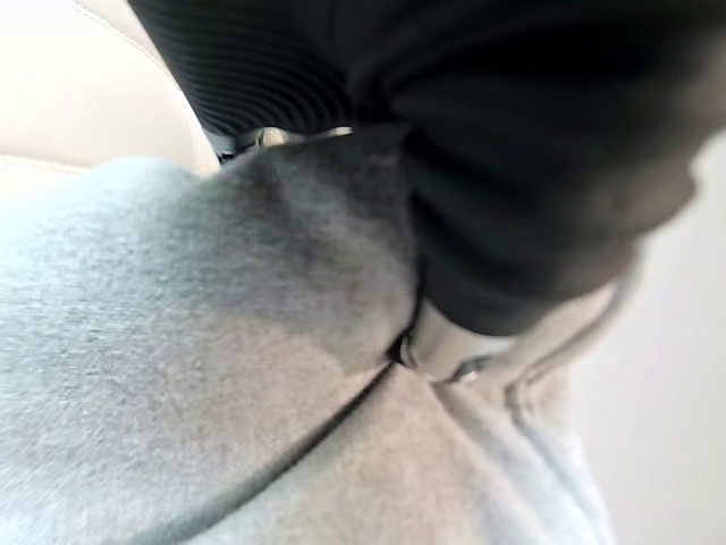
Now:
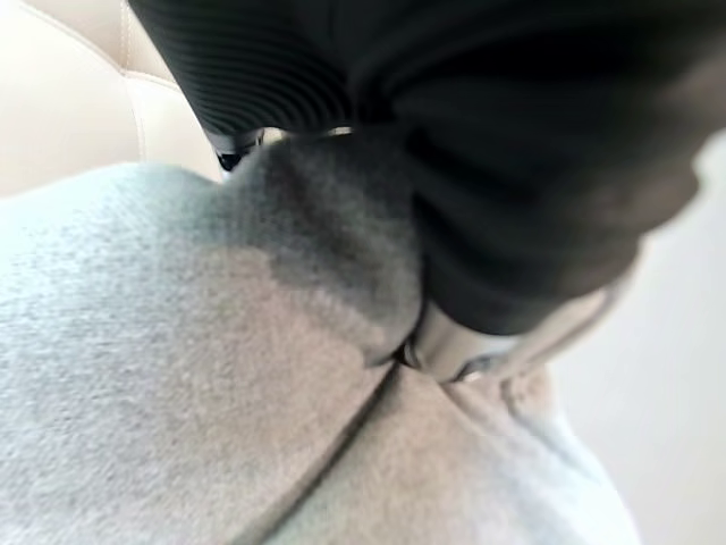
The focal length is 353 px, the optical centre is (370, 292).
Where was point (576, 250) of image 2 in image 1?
on the gripper
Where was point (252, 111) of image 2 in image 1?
on the gripper
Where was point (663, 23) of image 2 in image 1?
on the gripper
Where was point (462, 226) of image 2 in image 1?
on the gripper
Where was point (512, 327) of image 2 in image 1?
on the gripper
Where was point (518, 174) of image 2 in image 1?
on the gripper
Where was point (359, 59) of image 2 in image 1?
on the gripper
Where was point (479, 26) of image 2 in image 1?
on the gripper
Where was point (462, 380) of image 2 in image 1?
moved
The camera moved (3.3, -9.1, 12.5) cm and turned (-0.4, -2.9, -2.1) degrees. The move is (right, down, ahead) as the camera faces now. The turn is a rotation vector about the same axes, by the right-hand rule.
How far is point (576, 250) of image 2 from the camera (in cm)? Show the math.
Match in image 1: it moves with the camera, so can't triangulate
Depth by eye ≈ 6.3 cm
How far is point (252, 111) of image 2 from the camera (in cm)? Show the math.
Match in image 1: it moves with the camera, so can't triangulate
Depth by eye ≈ 8.6 cm
